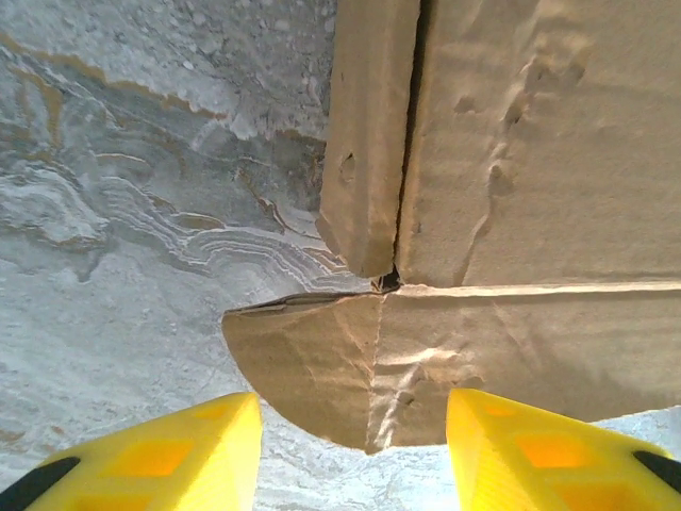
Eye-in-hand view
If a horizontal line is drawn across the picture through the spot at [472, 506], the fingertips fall above it.
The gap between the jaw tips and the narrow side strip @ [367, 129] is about 6.6 cm.
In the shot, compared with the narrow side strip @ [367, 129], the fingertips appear lower.
